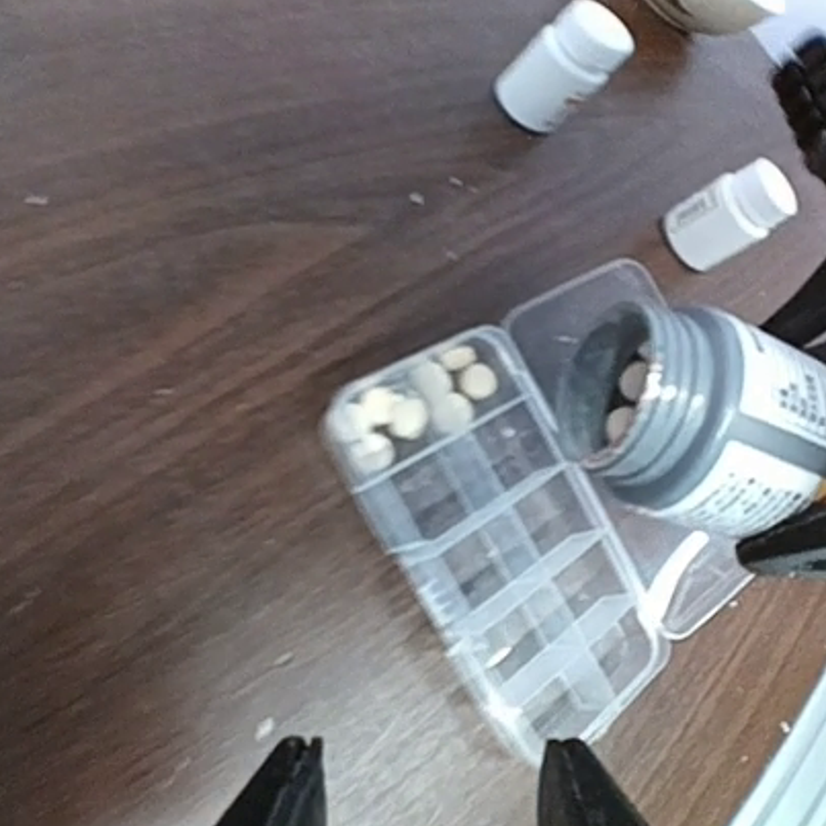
(1) Fingertips: closer than 20 centimeters to the bottle at (732, 214)? Yes or no?
Solution: no
(2) What is the two-direction offset between the gripper axis and the cap at (593, 33) in centimetres? Answer in a sentence.
Solution: Lining up the fingers on the cap at (593, 33) means moving them 6.2 centimeters to the right and 12.5 centimeters up.
(3) What's the camera's distance to the cap at (593, 33) in centimetres? Answer in a sentence.
Solution: Relative to the camera, the cap at (593, 33) sits at a depth of 23.7 centimeters.
